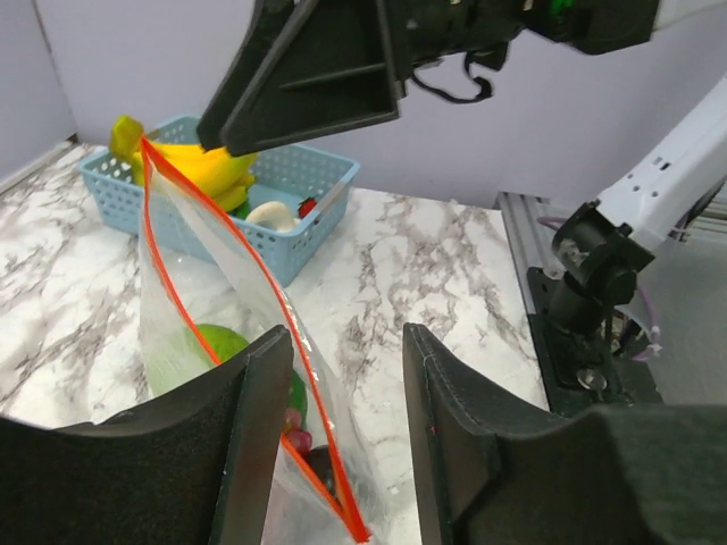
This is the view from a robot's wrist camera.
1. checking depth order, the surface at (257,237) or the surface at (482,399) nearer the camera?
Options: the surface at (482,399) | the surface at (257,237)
the surface at (482,399)
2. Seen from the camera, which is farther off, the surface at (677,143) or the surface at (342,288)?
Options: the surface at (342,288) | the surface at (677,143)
the surface at (342,288)
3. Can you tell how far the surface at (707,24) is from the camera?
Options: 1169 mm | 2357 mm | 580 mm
580 mm
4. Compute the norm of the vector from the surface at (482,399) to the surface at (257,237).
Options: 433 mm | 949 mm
433 mm
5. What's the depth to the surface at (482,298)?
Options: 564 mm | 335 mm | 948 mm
564 mm
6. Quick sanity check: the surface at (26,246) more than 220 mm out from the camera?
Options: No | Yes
Yes
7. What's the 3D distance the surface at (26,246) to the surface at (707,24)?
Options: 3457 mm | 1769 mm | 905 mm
905 mm
